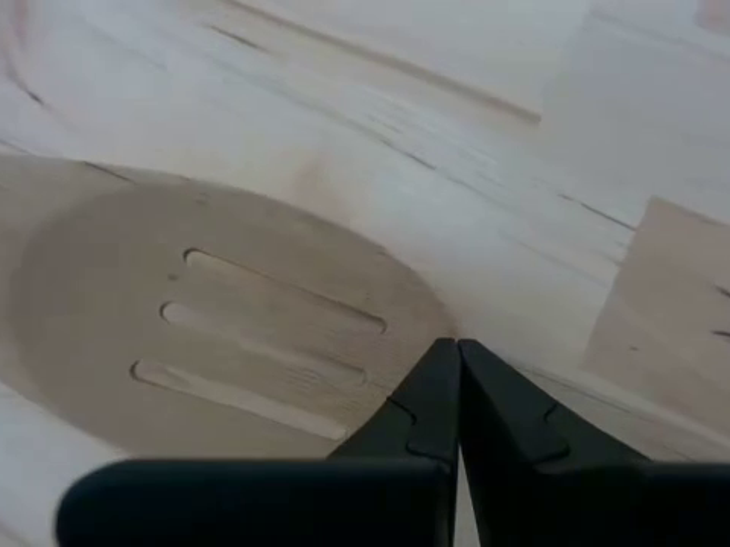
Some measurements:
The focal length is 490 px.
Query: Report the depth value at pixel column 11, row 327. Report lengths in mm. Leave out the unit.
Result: 139
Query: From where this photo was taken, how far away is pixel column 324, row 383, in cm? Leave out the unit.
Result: 11.9
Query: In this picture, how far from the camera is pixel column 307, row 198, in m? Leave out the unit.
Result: 0.127
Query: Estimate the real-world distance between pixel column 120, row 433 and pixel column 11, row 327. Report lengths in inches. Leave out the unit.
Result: 1.7
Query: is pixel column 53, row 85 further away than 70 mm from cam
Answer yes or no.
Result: yes
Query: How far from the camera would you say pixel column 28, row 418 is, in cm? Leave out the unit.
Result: 13.4
